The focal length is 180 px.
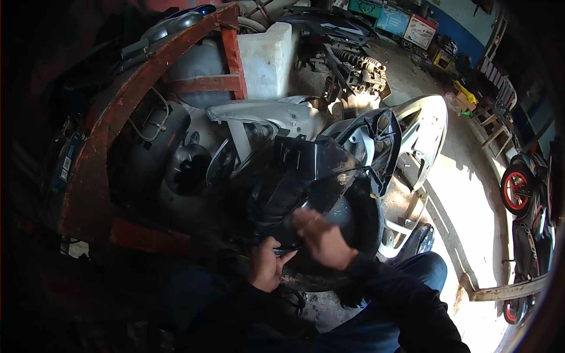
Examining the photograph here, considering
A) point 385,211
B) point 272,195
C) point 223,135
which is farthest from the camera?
point 223,135

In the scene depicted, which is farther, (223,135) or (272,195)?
(223,135)

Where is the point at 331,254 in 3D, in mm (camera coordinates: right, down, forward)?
(90, 142, 327)

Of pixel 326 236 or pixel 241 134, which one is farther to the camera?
pixel 241 134

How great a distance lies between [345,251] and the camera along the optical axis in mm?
338

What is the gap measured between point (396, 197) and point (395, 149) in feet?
1.06

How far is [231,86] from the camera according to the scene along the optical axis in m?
0.74

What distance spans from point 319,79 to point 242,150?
2.807ft

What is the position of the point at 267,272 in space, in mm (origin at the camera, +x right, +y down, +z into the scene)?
(-31, 154, 282)

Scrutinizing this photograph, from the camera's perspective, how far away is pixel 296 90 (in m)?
1.06

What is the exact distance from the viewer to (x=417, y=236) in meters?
0.69

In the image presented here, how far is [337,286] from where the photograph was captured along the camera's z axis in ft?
1.54

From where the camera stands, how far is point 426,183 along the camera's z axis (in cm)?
85.0

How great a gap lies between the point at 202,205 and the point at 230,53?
0.67 m

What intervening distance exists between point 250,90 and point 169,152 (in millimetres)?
510

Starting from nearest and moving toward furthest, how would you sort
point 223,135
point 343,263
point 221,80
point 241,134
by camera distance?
point 343,263, point 241,134, point 221,80, point 223,135

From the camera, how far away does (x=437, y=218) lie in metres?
0.78

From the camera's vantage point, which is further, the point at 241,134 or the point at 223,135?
the point at 223,135

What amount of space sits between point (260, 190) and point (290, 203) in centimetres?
9.2

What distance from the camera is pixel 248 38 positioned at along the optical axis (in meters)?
0.57

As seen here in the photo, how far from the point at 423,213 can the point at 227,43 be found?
49.70 inches

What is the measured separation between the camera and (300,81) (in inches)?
44.35

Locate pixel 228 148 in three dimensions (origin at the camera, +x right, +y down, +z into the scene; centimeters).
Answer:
(-24.1, -14.1, 73.0)
